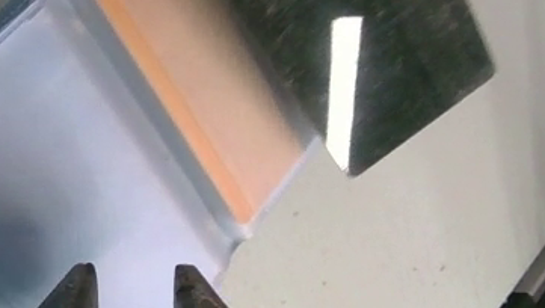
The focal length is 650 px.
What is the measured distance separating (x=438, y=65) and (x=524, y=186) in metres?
0.212

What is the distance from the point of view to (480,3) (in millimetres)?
339

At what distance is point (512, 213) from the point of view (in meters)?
0.378

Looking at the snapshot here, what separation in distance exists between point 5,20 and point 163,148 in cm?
5.3

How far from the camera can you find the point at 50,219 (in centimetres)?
14.0

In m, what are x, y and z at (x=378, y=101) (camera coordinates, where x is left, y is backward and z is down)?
(-0.029, -0.199, -0.015)

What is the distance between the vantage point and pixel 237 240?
0.654 feet

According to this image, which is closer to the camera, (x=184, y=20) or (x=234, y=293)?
(x=184, y=20)

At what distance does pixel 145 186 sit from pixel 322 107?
57mm

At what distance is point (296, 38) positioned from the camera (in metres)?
0.179

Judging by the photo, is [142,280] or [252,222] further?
[252,222]

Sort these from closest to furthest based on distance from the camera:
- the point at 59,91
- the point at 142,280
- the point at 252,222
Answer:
the point at 59,91 < the point at 142,280 < the point at 252,222

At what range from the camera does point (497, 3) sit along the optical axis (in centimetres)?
35.2

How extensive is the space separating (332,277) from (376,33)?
105mm

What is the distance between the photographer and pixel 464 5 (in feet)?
0.645

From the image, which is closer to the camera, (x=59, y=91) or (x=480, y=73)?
(x=59, y=91)

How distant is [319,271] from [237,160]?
74 mm

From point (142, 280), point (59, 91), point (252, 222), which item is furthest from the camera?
point (252, 222)

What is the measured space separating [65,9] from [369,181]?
15.6 centimetres

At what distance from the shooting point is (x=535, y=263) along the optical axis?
0.415 meters

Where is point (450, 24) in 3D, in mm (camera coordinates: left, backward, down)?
(-48, -197, -36)

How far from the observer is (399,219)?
29.1cm

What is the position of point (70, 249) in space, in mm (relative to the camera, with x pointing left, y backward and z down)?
(47, -144, 22)
